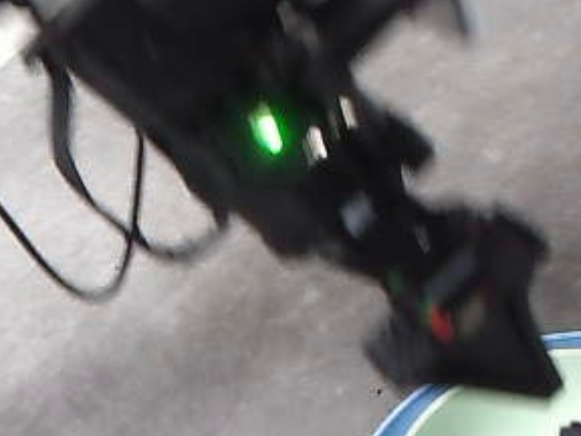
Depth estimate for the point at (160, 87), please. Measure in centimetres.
26.1 cm

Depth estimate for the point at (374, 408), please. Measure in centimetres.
45.1 cm

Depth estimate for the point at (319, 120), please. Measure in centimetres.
27.6 cm

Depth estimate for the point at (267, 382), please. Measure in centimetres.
48.5 cm

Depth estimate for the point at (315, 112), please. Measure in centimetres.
27.4 cm

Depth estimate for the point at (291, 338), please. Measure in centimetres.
50.1 cm

